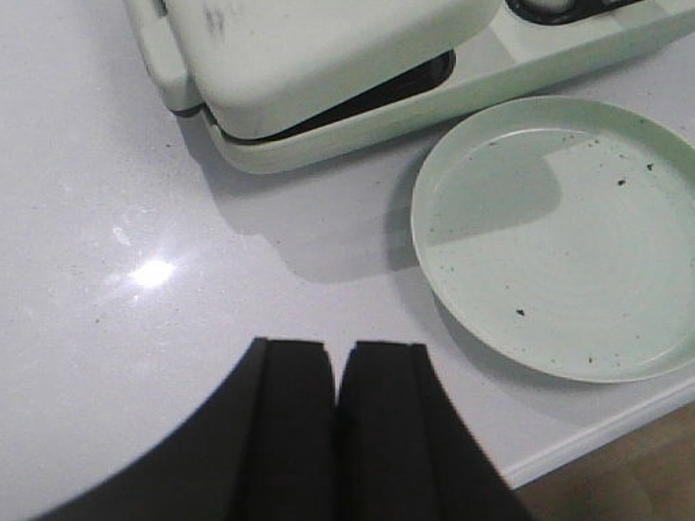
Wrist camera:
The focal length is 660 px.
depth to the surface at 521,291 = 0.373 meters
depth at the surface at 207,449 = 0.081 meters
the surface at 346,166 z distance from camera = 0.421 meters
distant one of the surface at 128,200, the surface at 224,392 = The surface at 128,200
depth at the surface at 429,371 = 0.106 meters
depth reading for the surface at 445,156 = 0.406 meters
